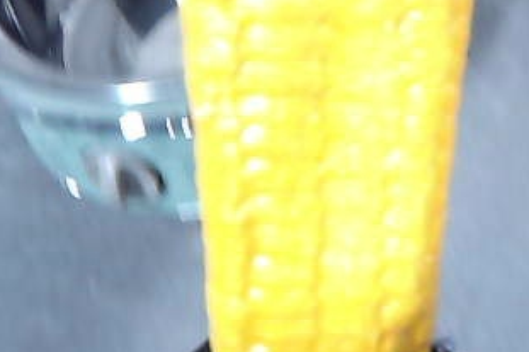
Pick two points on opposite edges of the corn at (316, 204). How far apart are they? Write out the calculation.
Actual span: about 3.1 cm
Edge pixels: (201, 204), (446, 204)
Span in pixels = 446 - 201 = 245 px
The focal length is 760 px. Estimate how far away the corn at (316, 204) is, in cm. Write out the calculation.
Distance from the camera = focal length * actual span / span in pixels = 760 * 3.1 / 245 = 9.6 cm
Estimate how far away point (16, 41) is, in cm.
38.9
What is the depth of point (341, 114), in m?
0.091
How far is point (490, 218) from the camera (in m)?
0.431
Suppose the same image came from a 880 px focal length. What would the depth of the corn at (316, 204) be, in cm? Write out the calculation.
Distance from the camera = focal length * actual span / span in pixels = 880 * 3.1 / 245 = 11.1 cm
